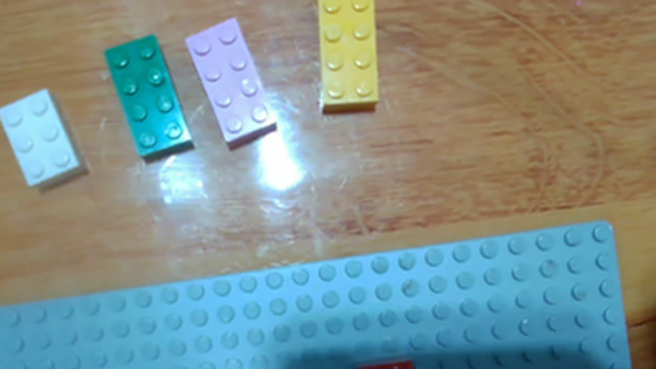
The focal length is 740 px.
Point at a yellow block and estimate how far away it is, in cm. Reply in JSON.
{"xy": [344, 7], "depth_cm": 21.7}
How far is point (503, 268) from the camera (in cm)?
22.1
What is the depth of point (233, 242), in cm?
22.7
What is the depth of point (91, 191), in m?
0.228
